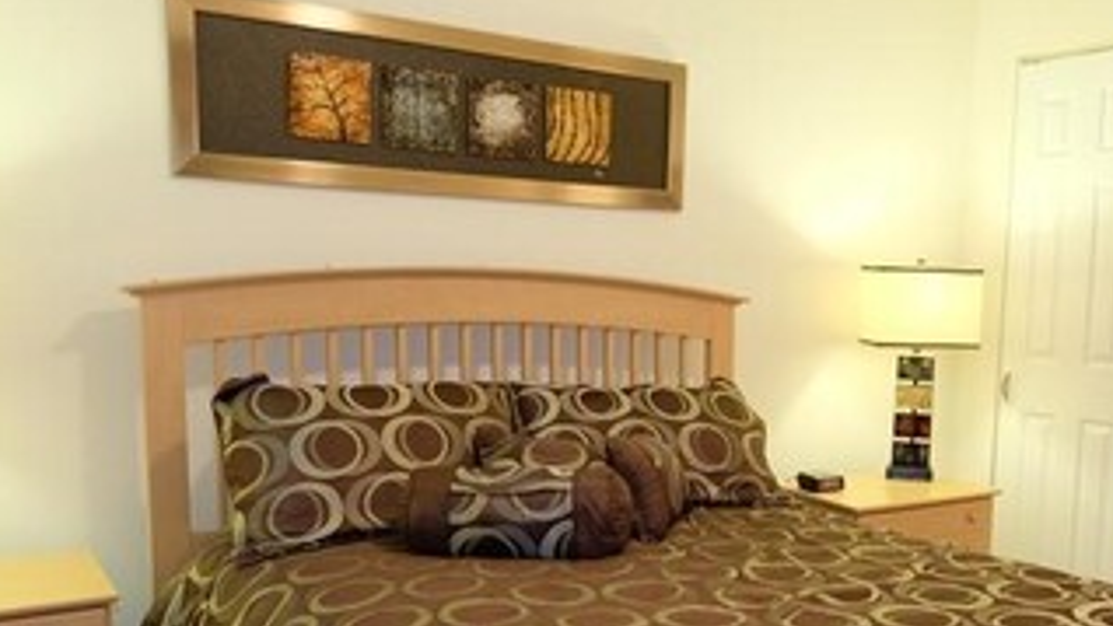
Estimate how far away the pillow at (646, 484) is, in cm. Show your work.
Edges: (623, 430), (667, 534)
Physical span: about 25.5 cm
Apparent span = sqrt((667 - 623)^2 + (534 - 430)^2) = 113 px
Focal length: about 1110 px
Depth = focal length * physical span / apparent span = 1110 * 25.5 / 113 = 250.5 cm
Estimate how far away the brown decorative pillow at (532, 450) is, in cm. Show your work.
Edges: (479, 448), (604, 446)
Physical span: about 27.6 cm
Apparent span = sqrt((604 - 479)^2 + (448 - 446)^2) = 125 px
Depth = focal length * physical span / apparent span = 1110 * 27.6 / 125 = 245.1 cm
